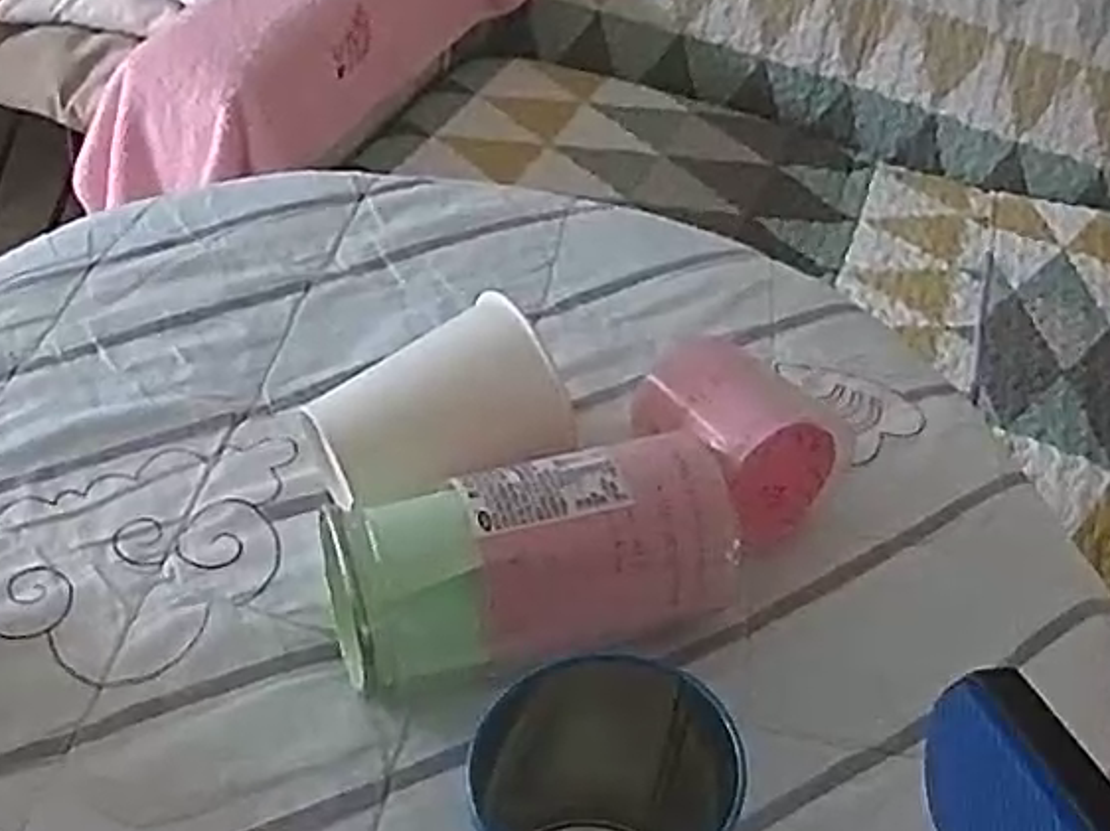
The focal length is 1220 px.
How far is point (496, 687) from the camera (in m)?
0.406
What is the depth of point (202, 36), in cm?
109.6
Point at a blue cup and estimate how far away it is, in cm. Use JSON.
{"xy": [603, 780], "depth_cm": 32.6}
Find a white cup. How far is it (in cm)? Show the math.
Location: (471, 397)
Edge pixels: (324, 472), (550, 359)
Size in the image = √((550 − 324)² + (472 − 359)²) = 253 px
Physical size ≈ 9.2 cm
Distance from the camera = focal length × physical size / size in the image = 1220 × 9.2 / 253 = 44.4 cm
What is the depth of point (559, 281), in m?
0.579
